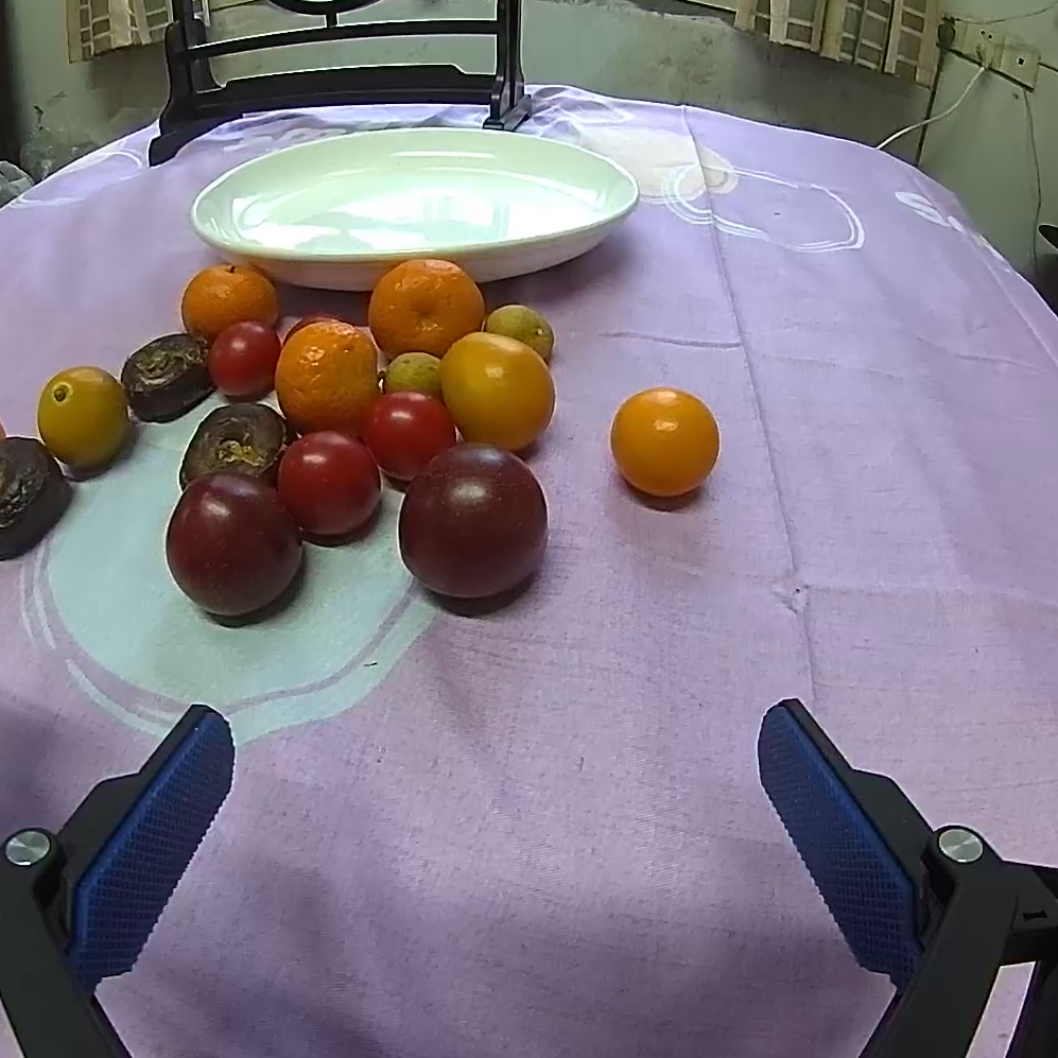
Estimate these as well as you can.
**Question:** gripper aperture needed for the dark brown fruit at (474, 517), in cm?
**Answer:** 3.8 cm or so.

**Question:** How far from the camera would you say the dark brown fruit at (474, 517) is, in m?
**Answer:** Looks like 0.161 m.

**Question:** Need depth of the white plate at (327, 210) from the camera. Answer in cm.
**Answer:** Maybe 36.6 cm.

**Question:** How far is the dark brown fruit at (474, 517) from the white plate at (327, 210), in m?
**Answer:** About 0.301 m apart.

